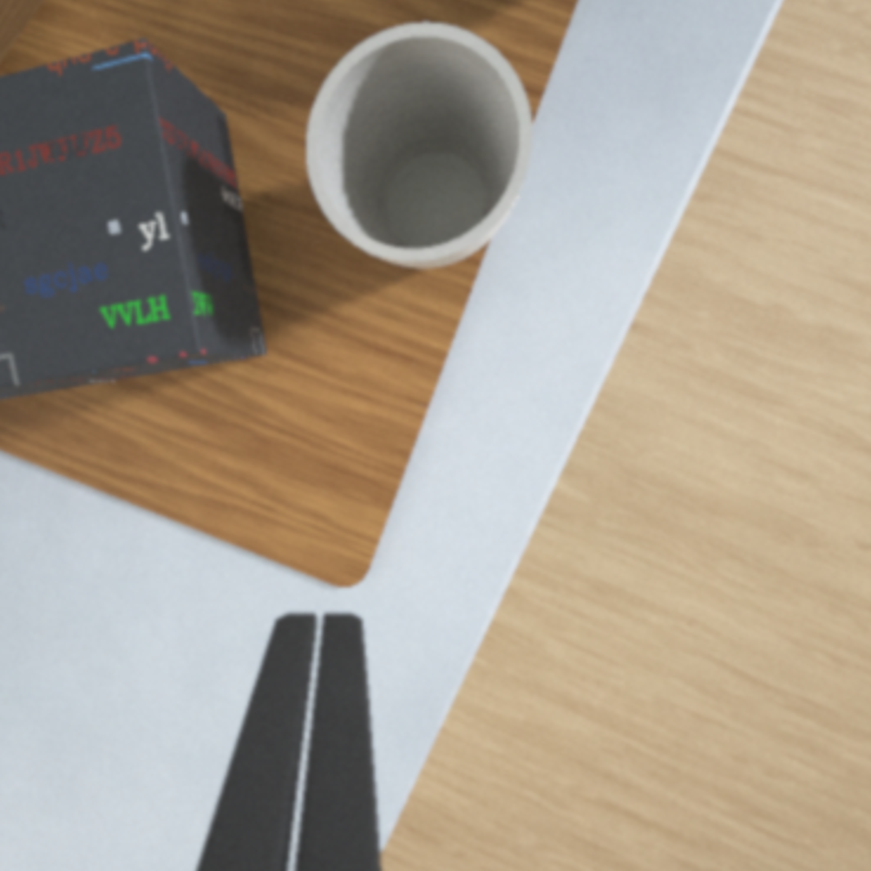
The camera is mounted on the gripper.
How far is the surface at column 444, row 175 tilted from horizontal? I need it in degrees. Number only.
0
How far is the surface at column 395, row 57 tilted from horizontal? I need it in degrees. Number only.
87
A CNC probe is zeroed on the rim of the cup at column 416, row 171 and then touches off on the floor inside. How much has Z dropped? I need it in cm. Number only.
6
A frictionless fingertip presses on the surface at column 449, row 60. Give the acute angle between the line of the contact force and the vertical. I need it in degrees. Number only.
87
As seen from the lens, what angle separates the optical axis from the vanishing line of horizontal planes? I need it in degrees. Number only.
82
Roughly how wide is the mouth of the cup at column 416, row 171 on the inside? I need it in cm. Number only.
5
